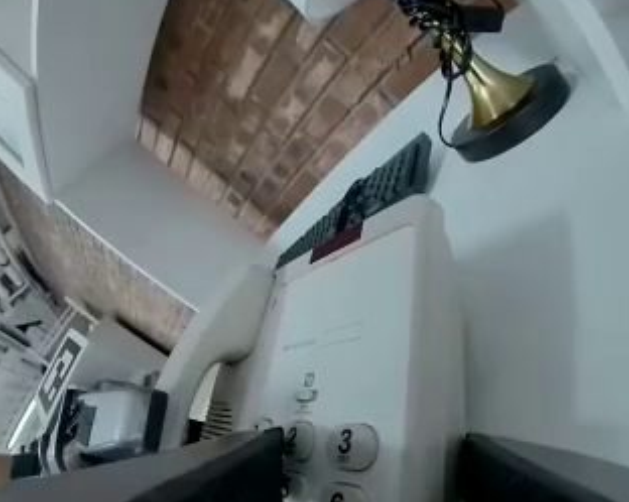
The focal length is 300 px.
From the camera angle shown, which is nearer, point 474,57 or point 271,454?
point 271,454

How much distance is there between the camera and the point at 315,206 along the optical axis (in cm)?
61.5

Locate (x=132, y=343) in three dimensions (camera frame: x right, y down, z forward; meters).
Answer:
(-1.581, 0.741, 2.429)

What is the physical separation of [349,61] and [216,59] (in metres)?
0.279

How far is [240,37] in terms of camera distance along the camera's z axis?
0.527m

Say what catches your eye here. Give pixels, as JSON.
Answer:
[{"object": "telephone", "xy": [341, 355]}]

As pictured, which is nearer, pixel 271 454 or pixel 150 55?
pixel 271 454

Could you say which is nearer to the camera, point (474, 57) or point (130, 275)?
point (474, 57)

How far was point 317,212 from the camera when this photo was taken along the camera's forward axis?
609 millimetres

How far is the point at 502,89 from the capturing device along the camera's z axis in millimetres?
234

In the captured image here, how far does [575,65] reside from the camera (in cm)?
20.8

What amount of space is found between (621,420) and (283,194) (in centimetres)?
75.2

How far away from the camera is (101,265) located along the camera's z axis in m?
1.712

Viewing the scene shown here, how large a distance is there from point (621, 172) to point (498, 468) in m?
0.176

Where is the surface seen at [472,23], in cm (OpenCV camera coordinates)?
(14.0, -22.7, 23.8)

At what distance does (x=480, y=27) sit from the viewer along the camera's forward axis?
0.793ft

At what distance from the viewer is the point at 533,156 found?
0.199 metres

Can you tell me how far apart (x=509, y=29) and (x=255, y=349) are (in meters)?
0.442
